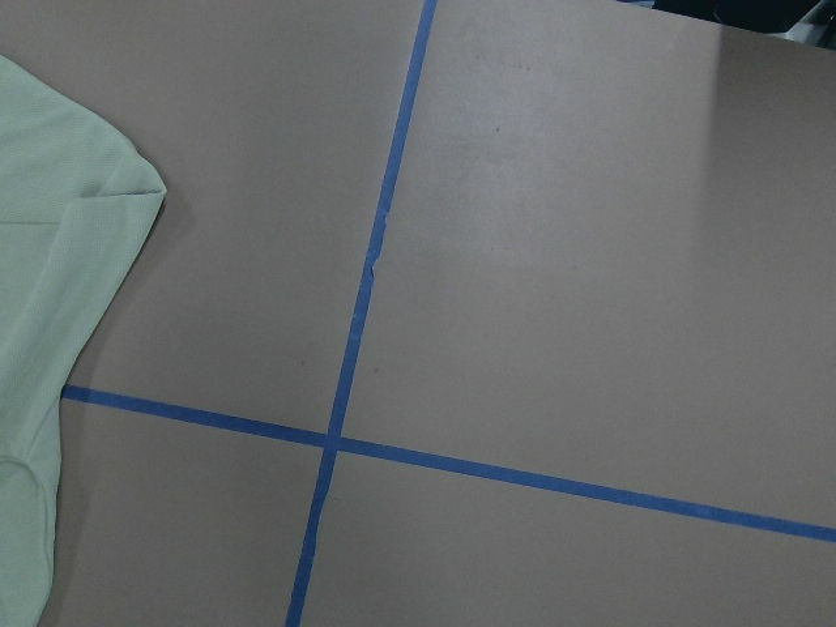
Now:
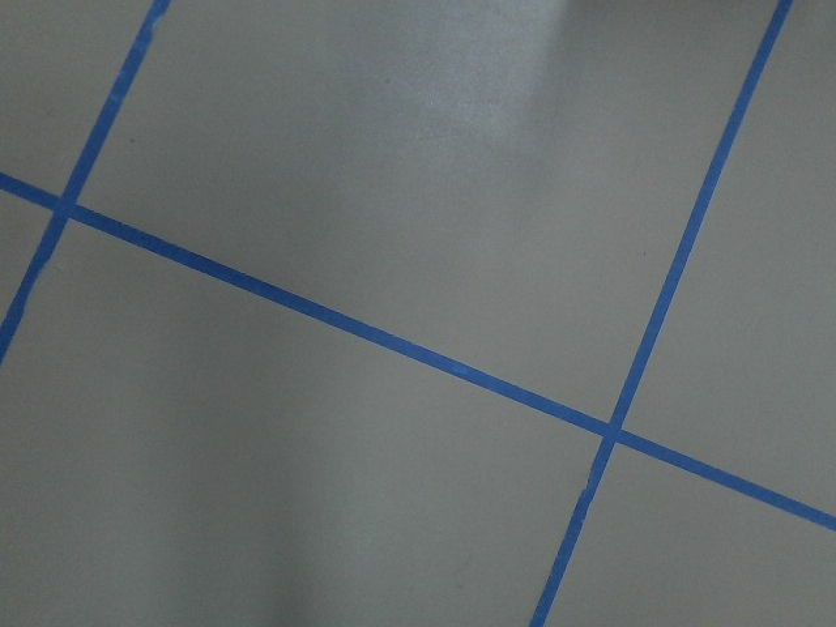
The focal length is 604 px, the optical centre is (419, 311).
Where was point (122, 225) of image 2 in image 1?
[383, 447]
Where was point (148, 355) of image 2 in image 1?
[429, 561]
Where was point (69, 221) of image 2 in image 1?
[339, 453]
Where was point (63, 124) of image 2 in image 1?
[316, 370]
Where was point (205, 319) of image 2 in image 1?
[471, 516]
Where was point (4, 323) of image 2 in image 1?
[301, 559]
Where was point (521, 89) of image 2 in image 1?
[689, 246]
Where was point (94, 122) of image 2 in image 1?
[342, 361]
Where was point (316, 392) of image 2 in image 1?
[583, 562]
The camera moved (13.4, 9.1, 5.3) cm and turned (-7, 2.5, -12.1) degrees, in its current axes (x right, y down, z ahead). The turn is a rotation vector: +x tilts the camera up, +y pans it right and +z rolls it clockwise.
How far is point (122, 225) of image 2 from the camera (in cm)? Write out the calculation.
Same point in image 1: (383, 447)
Lens distortion: small
Without the rotation = (383, 447) rotated by (7, -2.5, 12.1) degrees = (338, 359)
Parallax in x = 338 − 122 = 216 px
Pixels from centre = 338 − 419 = -81 px
Depth = (focal length × move right − pixels from centre × move ahead) / parallax = (604 × 13.4 − (-81) × 5.3) / 216 = (8093.6 − (-429.3)) / 216 = 8522.9 / 216 = 39.5 cm
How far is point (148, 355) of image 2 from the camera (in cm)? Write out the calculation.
Same point in image 1: (429, 561)
Lens distortion: small
Without the rotation = (429, 561) rotated by (7, -2.5, 12.1) degrees = (360, 473)
Parallax in x = 360 − 148 = 212 px
Pixels from centre = 360 − 419 = -59 px
Depth = (focal length × move right − pixels from centre × move ahead) / parallax = (604 × 13.4 − (-59) × 5.3) / 212 = (8093.6 − (-312.7)) / 212 = 8406.3 / 212 = 39.7 cm
